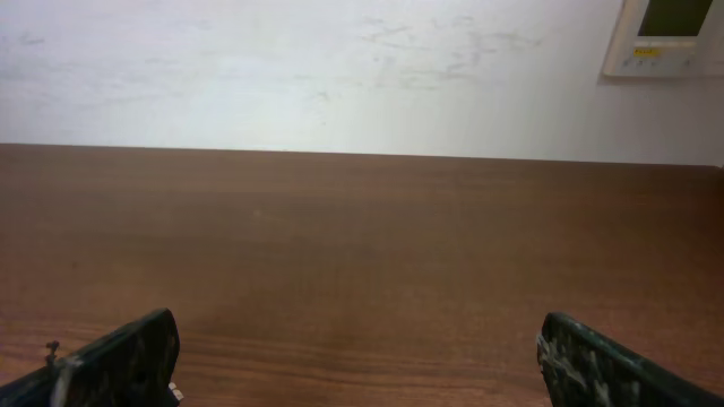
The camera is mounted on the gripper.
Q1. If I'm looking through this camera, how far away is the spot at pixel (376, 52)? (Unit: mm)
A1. 544 millimetres.

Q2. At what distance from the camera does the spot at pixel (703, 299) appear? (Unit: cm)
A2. 34.2 centimetres.

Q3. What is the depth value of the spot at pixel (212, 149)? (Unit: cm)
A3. 63.4 centimetres.

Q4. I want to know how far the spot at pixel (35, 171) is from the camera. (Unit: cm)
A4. 55.7 centimetres.

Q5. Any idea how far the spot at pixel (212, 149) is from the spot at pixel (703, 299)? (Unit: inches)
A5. 26.4 inches.

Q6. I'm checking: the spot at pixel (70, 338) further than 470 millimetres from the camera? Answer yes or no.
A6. No.

